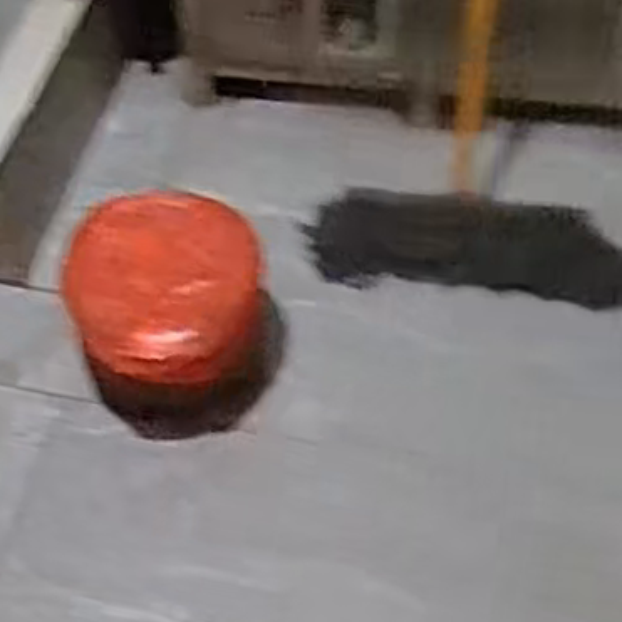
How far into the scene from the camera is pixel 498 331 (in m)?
1.907

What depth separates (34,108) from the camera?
2.180 metres

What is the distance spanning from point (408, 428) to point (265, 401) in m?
0.233

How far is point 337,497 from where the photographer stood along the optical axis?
69.44 inches

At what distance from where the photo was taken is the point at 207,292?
1800 millimetres

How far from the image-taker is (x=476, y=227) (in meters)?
1.970

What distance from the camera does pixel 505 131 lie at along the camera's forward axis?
2.143 metres

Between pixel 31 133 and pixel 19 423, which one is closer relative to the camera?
pixel 19 423

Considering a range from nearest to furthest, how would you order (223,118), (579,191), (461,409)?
(461,409) → (579,191) → (223,118)

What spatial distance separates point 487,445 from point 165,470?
489mm

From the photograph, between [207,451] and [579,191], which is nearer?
[207,451]

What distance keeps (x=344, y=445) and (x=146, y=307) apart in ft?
1.223

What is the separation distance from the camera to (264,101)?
99.05 inches

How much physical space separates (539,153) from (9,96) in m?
0.953

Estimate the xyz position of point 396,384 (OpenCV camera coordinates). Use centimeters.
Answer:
(13.4, 11.8, 189.2)

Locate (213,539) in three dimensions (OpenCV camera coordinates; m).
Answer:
(-0.141, 0.332, 1.703)

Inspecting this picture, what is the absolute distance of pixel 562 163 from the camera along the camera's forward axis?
2122 millimetres

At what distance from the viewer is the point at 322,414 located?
1872 mm

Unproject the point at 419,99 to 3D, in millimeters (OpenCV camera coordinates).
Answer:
(217, -425, 2462)

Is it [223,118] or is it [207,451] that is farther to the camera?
[223,118]

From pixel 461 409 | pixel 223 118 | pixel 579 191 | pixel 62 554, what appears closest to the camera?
pixel 62 554

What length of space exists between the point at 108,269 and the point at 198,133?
816mm

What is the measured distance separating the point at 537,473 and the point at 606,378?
7.41 inches
